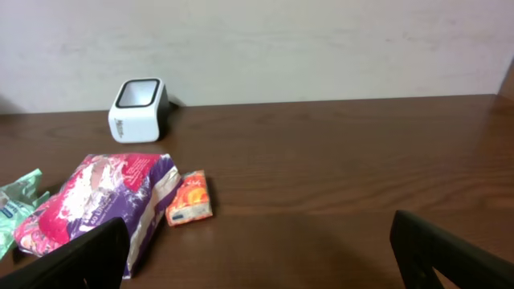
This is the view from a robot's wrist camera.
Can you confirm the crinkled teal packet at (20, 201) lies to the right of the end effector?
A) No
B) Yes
A
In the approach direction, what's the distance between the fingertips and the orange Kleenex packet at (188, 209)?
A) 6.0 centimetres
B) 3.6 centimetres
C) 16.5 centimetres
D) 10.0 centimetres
C
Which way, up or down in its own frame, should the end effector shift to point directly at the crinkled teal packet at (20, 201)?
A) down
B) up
A
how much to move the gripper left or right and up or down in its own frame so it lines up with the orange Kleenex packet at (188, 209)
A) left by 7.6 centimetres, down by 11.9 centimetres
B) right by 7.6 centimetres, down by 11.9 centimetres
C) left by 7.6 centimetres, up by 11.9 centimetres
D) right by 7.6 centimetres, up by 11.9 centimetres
A
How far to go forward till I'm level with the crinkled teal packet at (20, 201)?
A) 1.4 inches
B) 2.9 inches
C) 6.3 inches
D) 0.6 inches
C
